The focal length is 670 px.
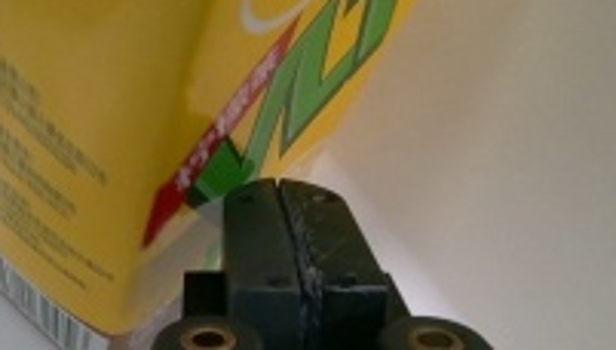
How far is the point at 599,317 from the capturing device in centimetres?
12.4

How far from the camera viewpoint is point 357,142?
5.99 inches

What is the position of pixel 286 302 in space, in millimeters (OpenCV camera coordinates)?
(-3, 14, 75)

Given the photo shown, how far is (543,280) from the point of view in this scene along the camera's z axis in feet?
0.426

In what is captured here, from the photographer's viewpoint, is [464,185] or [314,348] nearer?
[314,348]

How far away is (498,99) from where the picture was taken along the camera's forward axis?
4.89 inches

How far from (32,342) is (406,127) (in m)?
0.085

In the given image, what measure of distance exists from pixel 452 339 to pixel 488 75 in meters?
0.063

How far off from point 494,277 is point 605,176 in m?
0.033

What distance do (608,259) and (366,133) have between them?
5.4cm

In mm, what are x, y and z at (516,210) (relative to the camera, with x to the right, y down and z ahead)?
(38, 7, 129)

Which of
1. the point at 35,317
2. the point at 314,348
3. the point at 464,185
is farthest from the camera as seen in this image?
the point at 464,185

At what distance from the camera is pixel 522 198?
0.418 feet

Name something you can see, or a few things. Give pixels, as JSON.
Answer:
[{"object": "carton", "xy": [68, 90]}]

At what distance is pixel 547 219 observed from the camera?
0.125 metres

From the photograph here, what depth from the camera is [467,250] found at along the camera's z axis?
0.462ft

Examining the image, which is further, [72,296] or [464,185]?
[464,185]

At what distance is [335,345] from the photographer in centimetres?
7.7
